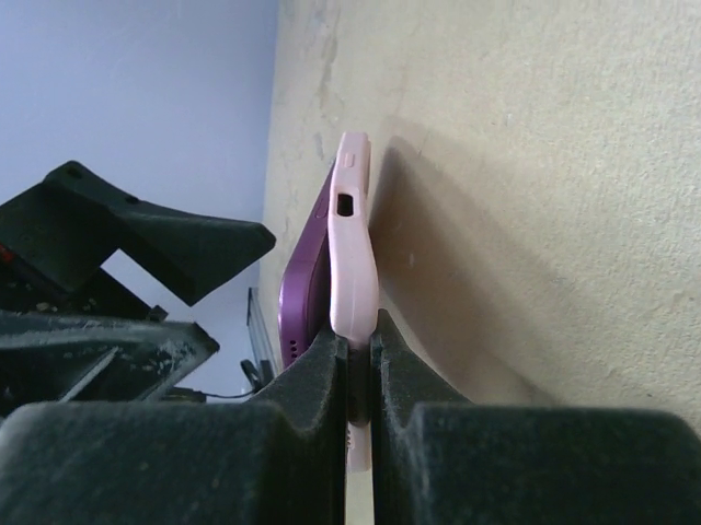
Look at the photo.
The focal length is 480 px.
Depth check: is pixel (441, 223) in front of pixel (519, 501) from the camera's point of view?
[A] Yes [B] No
[B] No
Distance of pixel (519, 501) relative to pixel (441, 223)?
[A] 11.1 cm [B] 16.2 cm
[B] 16.2 cm
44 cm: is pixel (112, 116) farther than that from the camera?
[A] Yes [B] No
[A] Yes
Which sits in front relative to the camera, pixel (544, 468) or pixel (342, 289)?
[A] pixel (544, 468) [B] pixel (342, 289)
[A] pixel (544, 468)
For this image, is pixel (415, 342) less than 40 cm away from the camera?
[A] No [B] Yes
[B] Yes
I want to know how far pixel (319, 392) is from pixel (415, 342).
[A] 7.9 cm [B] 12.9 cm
[B] 12.9 cm
